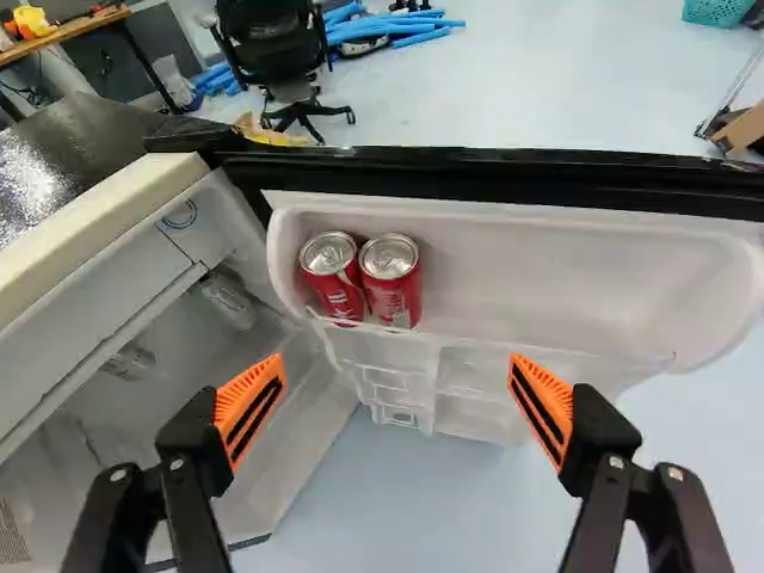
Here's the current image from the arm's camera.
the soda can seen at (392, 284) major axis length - 93 mm
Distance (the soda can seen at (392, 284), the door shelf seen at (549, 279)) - 152 mm
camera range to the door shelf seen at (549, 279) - 271 mm
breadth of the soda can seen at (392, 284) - 53 mm
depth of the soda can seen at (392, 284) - 247 mm
